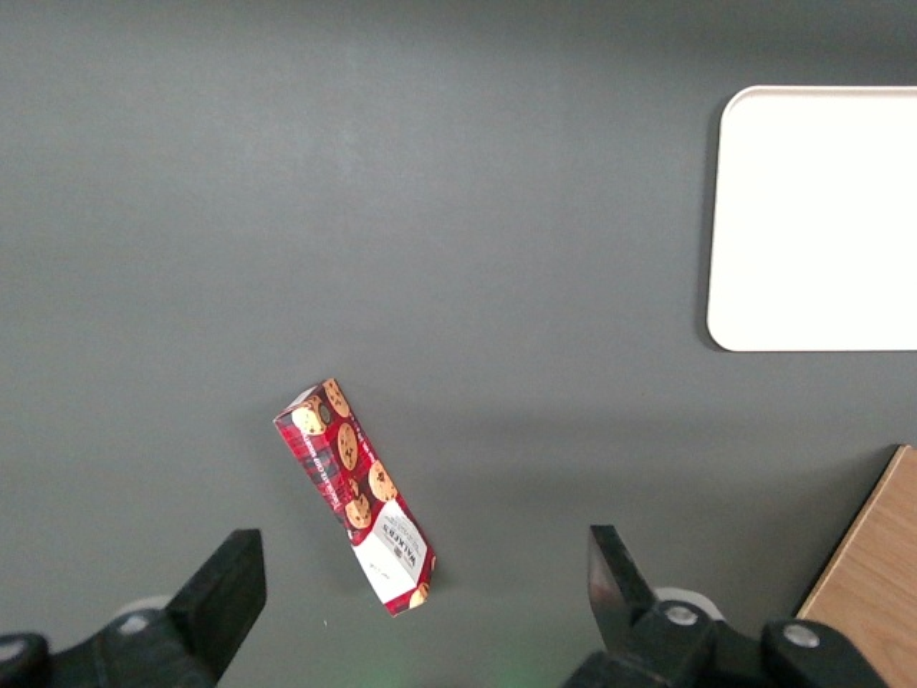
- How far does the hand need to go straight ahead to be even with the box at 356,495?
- 14.5 inches.
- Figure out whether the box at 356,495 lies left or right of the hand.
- Left.
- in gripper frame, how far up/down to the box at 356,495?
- 6.0 inches down.
